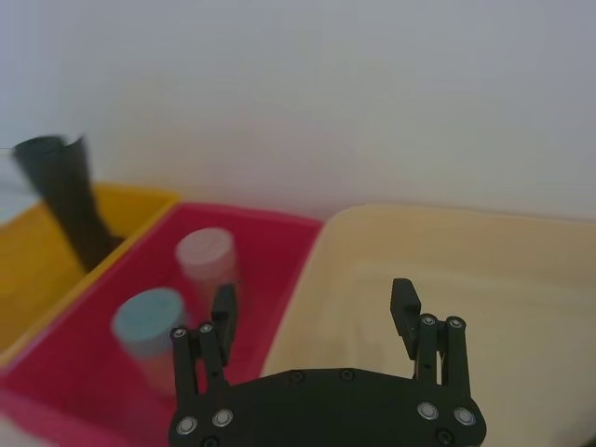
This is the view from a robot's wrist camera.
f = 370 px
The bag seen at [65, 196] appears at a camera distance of 35 centimetres.
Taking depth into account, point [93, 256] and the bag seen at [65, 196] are 8 centimetres apart.
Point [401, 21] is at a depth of 27 centimetres.
